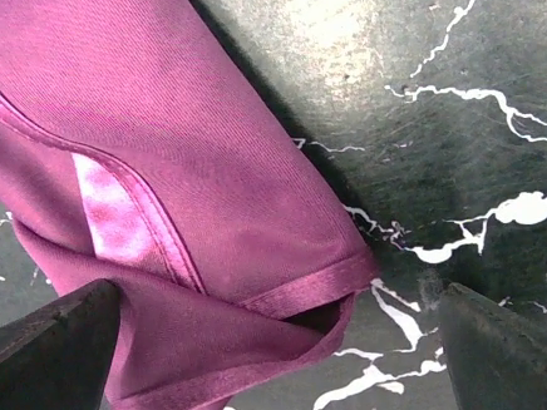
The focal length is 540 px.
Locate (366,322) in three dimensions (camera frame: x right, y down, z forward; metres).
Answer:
(0.028, 0.035, 0.159)

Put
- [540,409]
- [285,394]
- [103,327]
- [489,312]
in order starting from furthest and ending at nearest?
[285,394]
[103,327]
[489,312]
[540,409]

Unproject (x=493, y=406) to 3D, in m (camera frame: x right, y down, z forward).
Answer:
(0.045, 0.042, 0.108)

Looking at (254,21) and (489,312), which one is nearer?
(489,312)

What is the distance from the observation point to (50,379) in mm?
106

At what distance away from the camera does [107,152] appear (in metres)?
0.141

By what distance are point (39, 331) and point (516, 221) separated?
115mm

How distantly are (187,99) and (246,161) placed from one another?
0.83 inches

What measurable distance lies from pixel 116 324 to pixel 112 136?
5.1cm

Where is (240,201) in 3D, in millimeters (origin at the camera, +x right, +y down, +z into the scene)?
(-9, -1, 142)

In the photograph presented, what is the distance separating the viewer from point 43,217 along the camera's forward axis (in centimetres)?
16.3

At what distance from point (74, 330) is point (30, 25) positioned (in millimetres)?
76

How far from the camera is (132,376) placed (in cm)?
14.3

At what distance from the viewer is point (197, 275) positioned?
5.84 inches

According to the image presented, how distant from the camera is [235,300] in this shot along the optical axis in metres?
0.147

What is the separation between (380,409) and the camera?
166 mm

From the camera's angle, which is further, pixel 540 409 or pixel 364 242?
pixel 364 242

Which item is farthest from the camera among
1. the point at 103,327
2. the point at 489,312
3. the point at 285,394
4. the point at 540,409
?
the point at 285,394

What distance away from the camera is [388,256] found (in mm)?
151

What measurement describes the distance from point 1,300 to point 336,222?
135mm

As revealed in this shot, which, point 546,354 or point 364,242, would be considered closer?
point 546,354

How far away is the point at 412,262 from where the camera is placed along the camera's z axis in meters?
0.150
